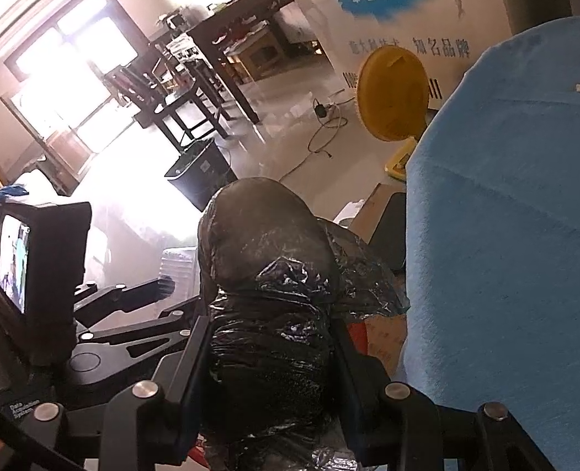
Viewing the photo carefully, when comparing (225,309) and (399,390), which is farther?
(225,309)

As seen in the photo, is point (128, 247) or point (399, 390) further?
point (128, 247)

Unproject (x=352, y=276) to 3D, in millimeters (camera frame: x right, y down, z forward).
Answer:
(22, 14, 119)

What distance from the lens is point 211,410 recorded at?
0.283 feet

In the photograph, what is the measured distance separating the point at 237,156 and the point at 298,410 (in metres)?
1.95

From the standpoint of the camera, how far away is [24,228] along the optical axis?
0.11 metres

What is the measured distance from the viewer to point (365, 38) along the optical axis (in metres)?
1.15

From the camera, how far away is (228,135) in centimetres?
225.2

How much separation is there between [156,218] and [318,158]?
1123mm

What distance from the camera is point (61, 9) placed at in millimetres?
3283

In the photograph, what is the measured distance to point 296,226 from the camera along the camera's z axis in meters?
0.11

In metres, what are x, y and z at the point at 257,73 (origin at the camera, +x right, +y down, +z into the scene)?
(-0.282, -1.496, 2.884)

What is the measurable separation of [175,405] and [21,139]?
5338mm

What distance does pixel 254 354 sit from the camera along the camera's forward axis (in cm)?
8.8

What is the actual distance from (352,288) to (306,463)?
0.199ft

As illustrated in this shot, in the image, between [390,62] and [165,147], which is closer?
[390,62]

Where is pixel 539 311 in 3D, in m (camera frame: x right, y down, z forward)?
(0.140, 0.042, 0.148)

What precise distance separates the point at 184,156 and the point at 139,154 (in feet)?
6.23

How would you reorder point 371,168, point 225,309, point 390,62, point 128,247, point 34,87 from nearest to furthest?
point 225,309
point 390,62
point 371,168
point 128,247
point 34,87

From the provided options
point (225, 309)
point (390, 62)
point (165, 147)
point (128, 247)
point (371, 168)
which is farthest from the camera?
point (165, 147)

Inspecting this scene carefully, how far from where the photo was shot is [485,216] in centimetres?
20.6

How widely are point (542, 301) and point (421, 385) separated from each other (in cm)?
8.5

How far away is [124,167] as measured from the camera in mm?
3173
